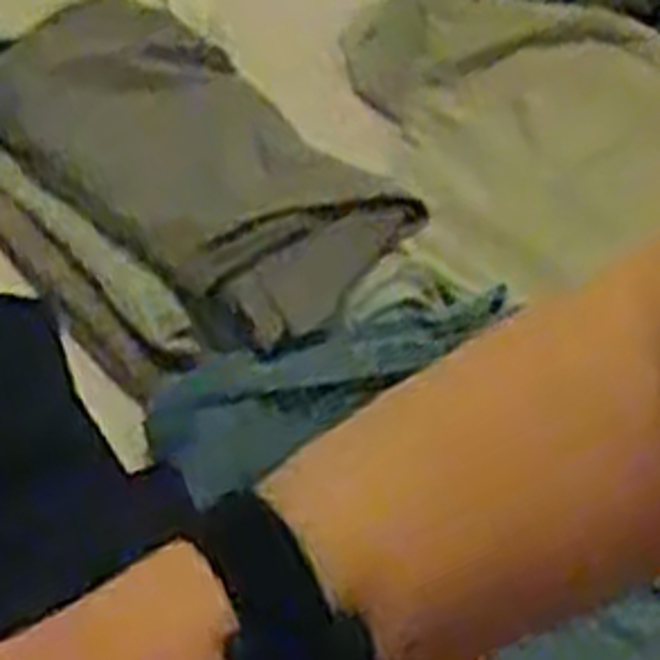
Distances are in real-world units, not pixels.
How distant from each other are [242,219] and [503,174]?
0.818 ft

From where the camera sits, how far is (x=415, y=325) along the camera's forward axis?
2.534 feet

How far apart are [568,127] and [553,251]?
2.90 inches

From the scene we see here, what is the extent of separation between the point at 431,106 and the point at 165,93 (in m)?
0.18

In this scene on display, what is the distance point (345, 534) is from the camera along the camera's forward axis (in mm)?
392

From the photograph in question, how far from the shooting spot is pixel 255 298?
2.504 feet

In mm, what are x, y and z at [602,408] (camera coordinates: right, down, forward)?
(65, 19, 399)

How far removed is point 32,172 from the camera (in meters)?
0.86

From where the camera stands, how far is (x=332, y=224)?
2.580ft

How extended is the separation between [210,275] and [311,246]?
57mm

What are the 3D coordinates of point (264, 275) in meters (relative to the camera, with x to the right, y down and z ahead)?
(-0.031, -0.025, 0.769)

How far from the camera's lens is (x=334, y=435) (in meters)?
0.41

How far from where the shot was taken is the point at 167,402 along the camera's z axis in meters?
0.73

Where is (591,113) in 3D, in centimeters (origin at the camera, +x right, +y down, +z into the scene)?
(15.3, -12.7, 98.1)

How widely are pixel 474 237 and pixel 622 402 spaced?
56.9cm

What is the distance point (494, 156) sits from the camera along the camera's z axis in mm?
965

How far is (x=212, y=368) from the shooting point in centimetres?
73.9

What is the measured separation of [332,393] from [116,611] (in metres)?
0.34
